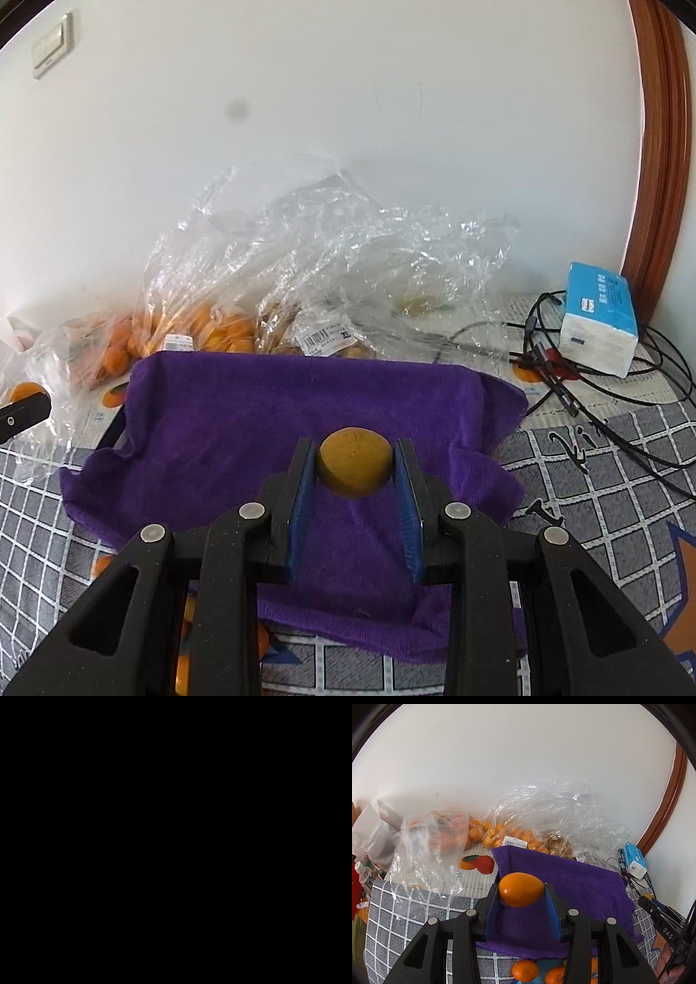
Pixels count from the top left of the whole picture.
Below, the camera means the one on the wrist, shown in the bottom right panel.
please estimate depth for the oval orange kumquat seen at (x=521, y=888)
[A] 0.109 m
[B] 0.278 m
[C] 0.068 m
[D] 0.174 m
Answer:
A
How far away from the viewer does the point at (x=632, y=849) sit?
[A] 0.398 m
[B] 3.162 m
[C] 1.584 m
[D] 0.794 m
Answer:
A
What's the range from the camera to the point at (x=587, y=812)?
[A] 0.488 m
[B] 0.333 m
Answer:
B
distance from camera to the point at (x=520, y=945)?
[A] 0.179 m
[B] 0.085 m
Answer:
A
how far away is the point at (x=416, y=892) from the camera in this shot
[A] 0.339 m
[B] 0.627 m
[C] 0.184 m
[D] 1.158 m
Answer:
C
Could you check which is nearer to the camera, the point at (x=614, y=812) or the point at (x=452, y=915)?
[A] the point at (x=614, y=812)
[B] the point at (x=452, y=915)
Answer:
B
